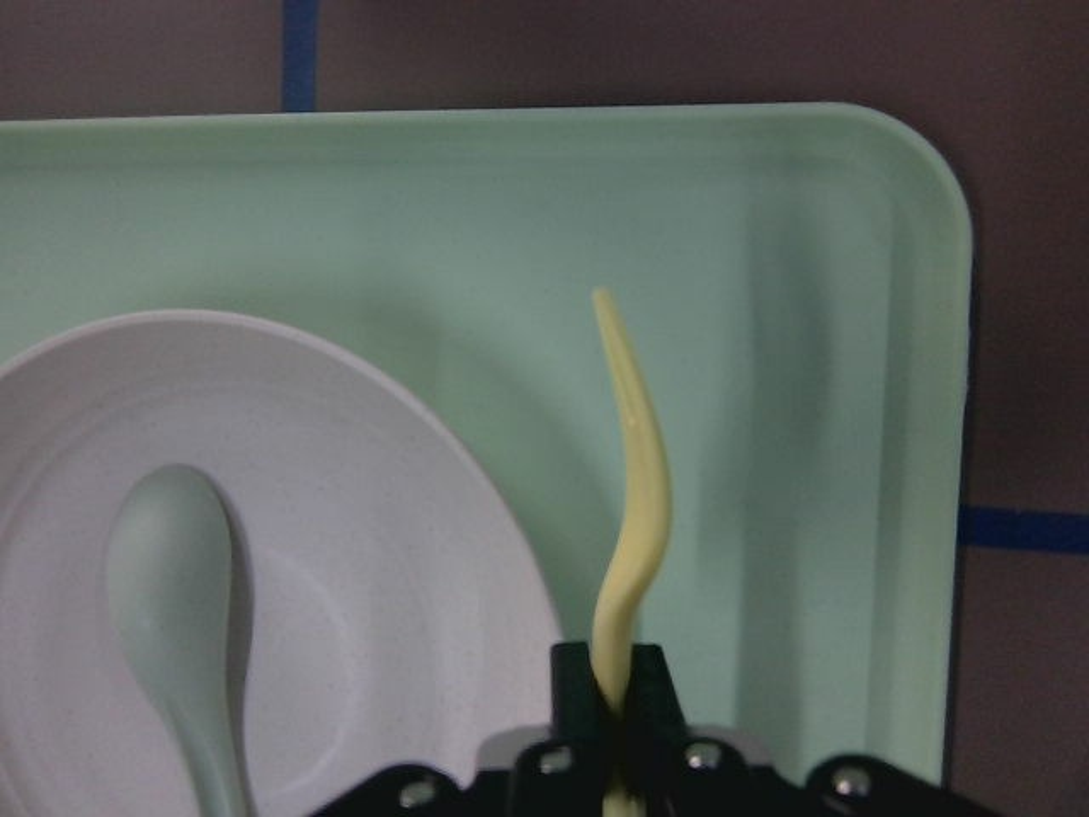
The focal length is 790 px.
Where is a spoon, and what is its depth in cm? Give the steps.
Location: (167, 562)
Endpoints: (120, 645), (227, 639)
Size in the image = sqrt((227 - 120)^2 + (645 - 639)^2) = 107 px
Physical size: about 3.0 cm
Depth = focal length * physical size / size in the image = 790 * 3.0 / 107 = 22.1 cm
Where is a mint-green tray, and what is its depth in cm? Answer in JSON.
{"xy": [780, 247], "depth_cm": 20.3}
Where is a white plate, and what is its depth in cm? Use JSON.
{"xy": [392, 594], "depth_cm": 21.4}
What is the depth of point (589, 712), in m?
0.131
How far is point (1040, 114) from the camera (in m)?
0.192
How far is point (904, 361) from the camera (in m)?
0.199
